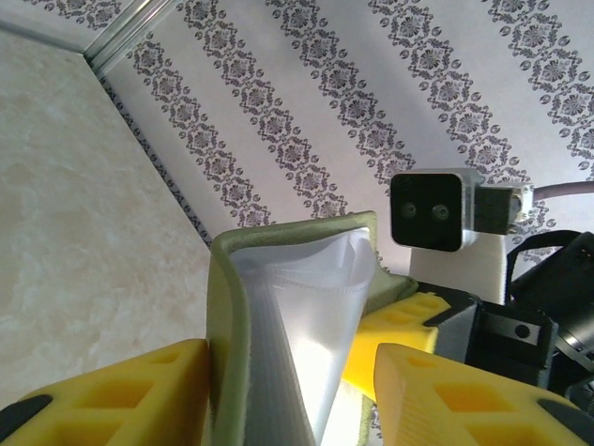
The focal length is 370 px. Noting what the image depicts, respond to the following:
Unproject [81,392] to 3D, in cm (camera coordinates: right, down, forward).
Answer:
(-3.9, 3.0, 6.4)

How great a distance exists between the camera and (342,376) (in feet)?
0.443

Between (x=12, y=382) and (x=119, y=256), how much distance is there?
0.192m

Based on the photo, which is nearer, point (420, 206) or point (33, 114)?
point (420, 206)

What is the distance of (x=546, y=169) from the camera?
585 mm

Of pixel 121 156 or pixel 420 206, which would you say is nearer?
pixel 420 206

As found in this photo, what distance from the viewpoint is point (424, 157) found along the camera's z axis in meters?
0.621

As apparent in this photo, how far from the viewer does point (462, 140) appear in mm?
603

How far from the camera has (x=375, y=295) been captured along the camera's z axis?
16.2 centimetres

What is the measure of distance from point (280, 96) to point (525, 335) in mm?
570

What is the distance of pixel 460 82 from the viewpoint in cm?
58.7

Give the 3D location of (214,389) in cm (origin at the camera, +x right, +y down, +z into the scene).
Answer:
(-1.9, 3.8, 8.4)

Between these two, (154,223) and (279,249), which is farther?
(154,223)

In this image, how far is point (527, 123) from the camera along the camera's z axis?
0.578m

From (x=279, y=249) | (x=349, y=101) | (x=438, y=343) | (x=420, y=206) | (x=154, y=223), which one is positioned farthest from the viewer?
(x=349, y=101)

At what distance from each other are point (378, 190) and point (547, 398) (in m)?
0.598

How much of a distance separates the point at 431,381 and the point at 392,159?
23.42 inches

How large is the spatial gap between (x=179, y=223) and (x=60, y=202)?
0.209m

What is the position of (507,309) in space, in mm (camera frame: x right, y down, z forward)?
(103, 42, 181)

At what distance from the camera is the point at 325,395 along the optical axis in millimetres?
125

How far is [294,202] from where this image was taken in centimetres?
68.5

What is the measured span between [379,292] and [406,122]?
0.514m

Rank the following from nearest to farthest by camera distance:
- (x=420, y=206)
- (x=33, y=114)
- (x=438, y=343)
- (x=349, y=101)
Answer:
1. (x=438, y=343)
2. (x=420, y=206)
3. (x=33, y=114)
4. (x=349, y=101)
